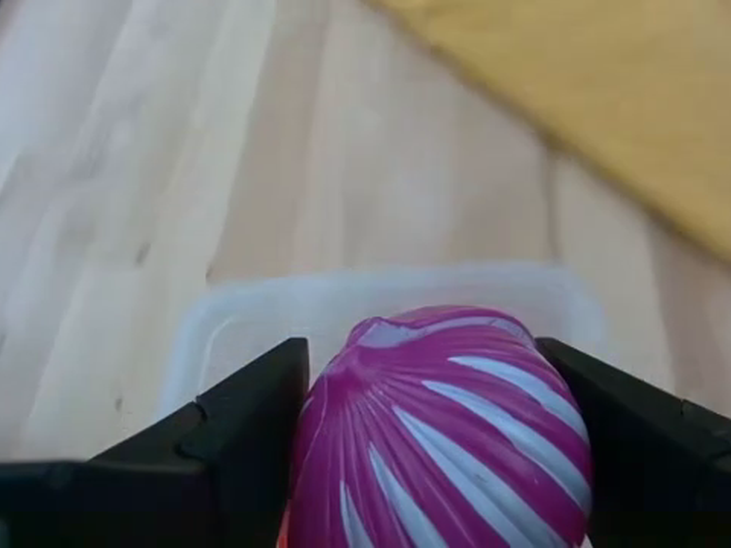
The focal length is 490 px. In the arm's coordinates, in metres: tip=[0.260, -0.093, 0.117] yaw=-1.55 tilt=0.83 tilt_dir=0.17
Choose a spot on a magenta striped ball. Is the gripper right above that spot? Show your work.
Magenta striped ball: at (440, 410)
Spot straight below the gripper: (425, 363)
Gap right in the picture ≈ 0.004 m
Gap up in the picture ≈ -0.016 m
Picture right, in the arm's axes = (cos(yaw), sin(yaw)) = (cos(-1.55), sin(-1.55)) = (0.021, -1.000)
Picture up, in the arm's axes = (-sin(yaw), cos(yaw)) = (1.000, 0.021)
Move = gap right * picture right + gap up * picture up = 0.004 * (0.021, -1.000) + (-0.016) * (1.000, 0.021) = (-0.016, -0.004) m
Goal = tip + move = (0.260, -0.093) + (-0.016, -0.004) = (0.244, -0.097) m
Length of the move = sqrt((-0.016)^2 + (-0.004)^2) = 0.016 m
Lined up (within 0.02 m)? 0.016 < 0.02, so yes
